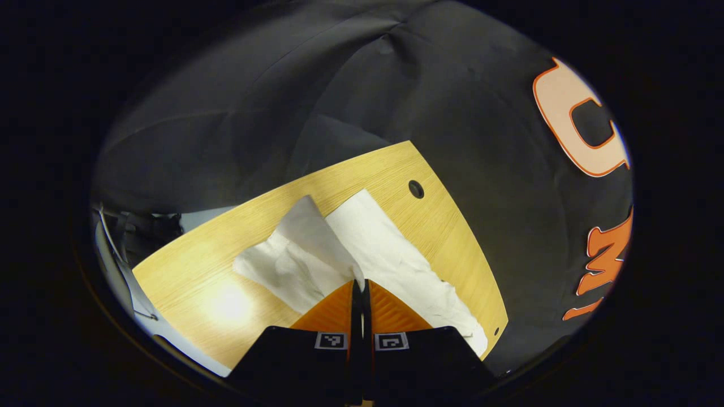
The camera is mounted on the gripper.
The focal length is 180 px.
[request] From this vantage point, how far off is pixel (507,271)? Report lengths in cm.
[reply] 47.5 centimetres.
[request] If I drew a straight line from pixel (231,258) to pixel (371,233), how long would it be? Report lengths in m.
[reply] 0.262 metres.
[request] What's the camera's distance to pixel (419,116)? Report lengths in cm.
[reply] 45.6 centimetres.
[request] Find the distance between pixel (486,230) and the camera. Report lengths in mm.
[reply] 500 millimetres.
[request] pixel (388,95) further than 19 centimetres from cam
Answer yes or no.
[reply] Yes.
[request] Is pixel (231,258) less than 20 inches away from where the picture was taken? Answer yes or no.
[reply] Yes.
